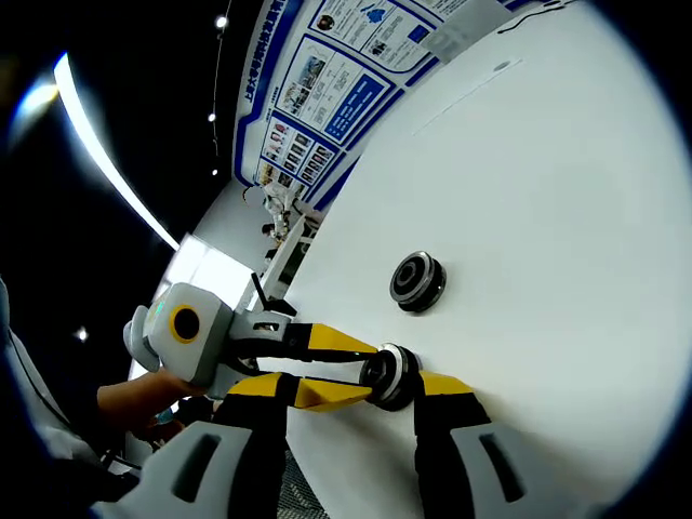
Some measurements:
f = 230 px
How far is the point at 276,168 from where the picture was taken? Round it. about 134 inches
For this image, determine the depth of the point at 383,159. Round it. about 21 inches
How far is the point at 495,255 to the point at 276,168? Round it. about 154 inches
